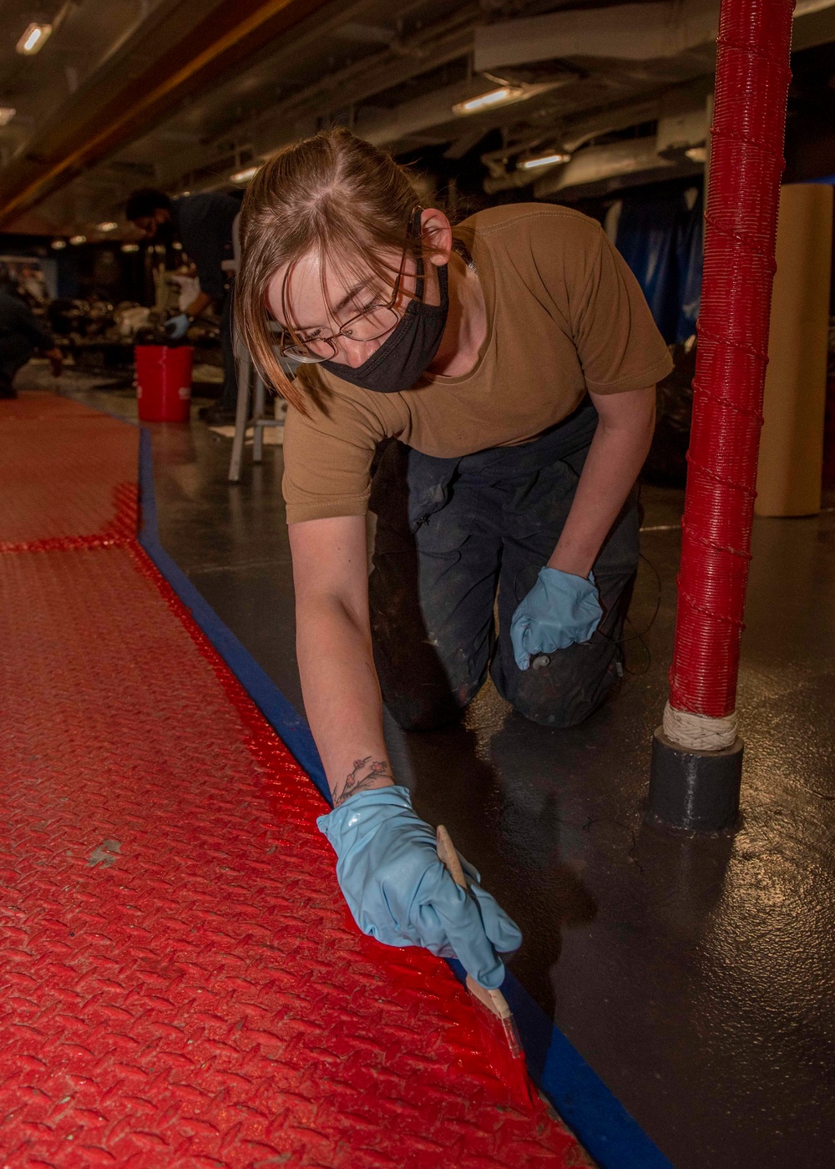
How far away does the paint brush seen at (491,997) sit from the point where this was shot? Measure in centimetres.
Approximately 93.0 centimetres.
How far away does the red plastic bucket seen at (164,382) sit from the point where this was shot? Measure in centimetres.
Approximately 489.7 centimetres.
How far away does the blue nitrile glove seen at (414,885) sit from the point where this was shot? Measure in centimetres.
Approximately 92.7 centimetres.
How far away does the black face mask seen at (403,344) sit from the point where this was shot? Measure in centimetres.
Approximately 113.5 centimetres.
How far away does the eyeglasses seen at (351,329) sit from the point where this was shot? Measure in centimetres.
Approximately 111.1 centimetres.
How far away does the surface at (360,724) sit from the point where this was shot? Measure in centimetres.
Approximately 108.4 centimetres.
